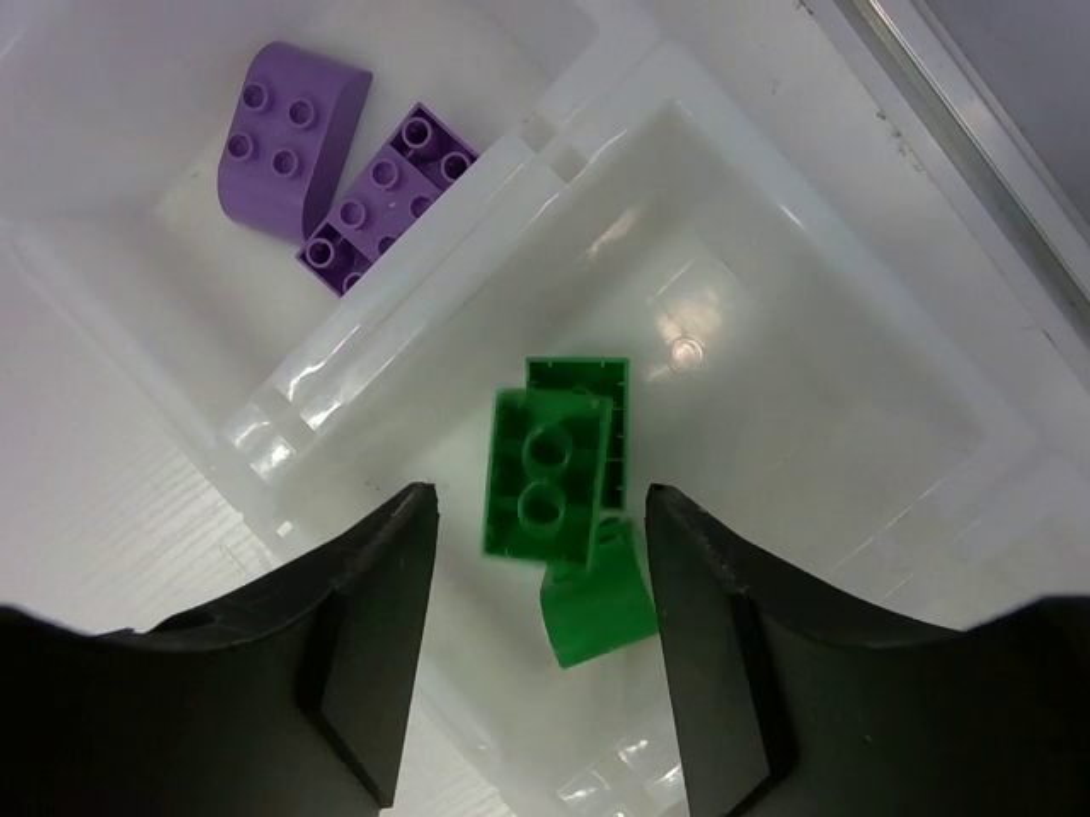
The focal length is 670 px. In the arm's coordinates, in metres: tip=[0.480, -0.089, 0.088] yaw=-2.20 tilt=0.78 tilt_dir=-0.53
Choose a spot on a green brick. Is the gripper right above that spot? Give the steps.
Green brick: pixel (550, 434)
Where the gripper would land: (553, 474)
Error right in the image ≈ -0.001 m
Error up in the image ≈ 0.010 m
Image right, in the arm's axes = (cos(yaw), sin(yaw)) = (cos(-2.20), sin(-2.20)) = (-0.589, -0.808)
Image up, in the arm's axes = (-sin(yaw), cos(yaw)) = (0.808, -0.589)
Move = error right · image right + error up · image up = -0.001 · (-0.589, -0.808) + 0.010 · (0.808, -0.589) = (0.009, -0.005) m
Target = tip + move = (0.480, -0.089) + (0.009, -0.005) = (0.489, -0.094) m
Length of the move = √(0.009² + (-0.005)²) = 0.010 m
Lined up (within 0.02 m)? 0.010 < 0.02, so yes
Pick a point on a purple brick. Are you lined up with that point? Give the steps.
Purple brick: pixel (300, 101)
Where the gripper would land: (553, 474)
Error right in the image ≈ -0.081 m
Error up in the image ≈ 0.112 m
Image right, in the arm's axes = (cos(yaw), sin(yaw)) = (cos(-2.20), sin(-2.20)) = (-0.589, -0.808)
Image up, in the arm's axes = (-sin(yaw), cos(yaw)) = (0.808, -0.589)
Move = error right · image right + error up · image up = -0.081 · (-0.589, -0.808) + 0.112 · (0.808, -0.589) = (0.138, -0.001) m
Target = tip + move = (0.480, -0.089) + (0.138, -0.001) = (0.618, -0.090) m
Length of the move = √(0.138² + (-0.001)²) = 0.138 m
Lined up (within 0.02 m)? 0.138 ≥ 0.02, so no
